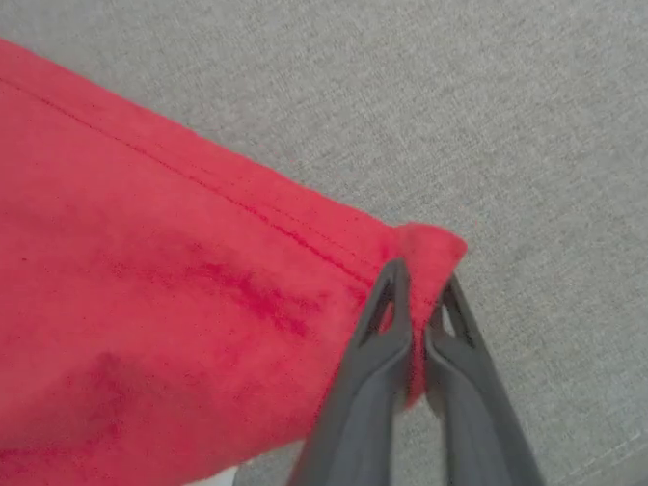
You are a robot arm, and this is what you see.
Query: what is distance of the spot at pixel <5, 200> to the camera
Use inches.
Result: 8.0 in.
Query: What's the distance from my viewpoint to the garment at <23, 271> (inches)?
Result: 7.5 in.
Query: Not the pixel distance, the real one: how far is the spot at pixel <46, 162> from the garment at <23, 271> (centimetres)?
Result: 4.3 cm.
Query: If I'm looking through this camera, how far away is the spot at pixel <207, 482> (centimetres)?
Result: 16.4 cm.
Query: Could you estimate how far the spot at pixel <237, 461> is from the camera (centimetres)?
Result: 15.8 cm.
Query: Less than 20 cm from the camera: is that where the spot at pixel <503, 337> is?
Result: Yep.
